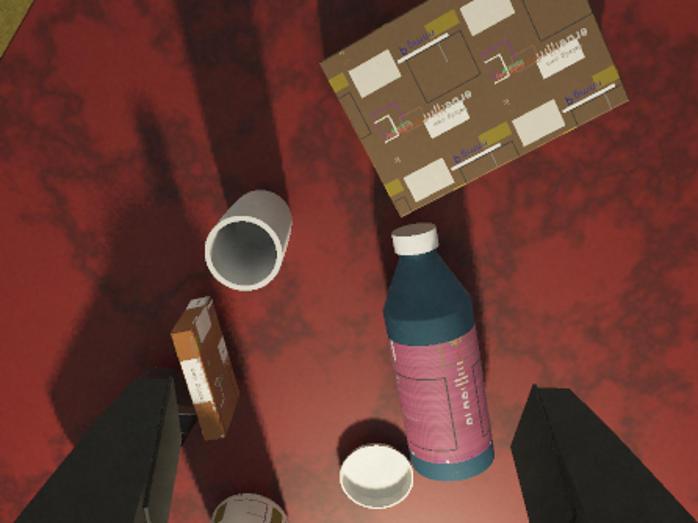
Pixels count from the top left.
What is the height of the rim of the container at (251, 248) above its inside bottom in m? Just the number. 0.080
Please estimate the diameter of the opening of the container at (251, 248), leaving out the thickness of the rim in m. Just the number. 0.042
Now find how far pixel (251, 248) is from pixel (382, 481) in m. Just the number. 0.222
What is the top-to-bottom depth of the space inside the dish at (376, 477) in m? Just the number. 0.008
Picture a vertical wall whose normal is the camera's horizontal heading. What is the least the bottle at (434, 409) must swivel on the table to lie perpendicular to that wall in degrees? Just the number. 13
